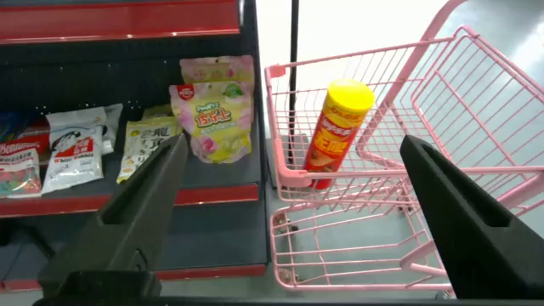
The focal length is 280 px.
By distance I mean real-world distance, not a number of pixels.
Going straight from point column 241, row 123 to point column 257, row 235 covers 19.7 inches.
Out of point column 241, row 123 and point column 288, row 263, closest to the camera is point column 241, row 123.
Of point column 257, row 235 and point column 87, row 118, the one with the larger depth is point column 257, row 235.
The camera is separated from point column 113, row 95 by 31.1 inches.
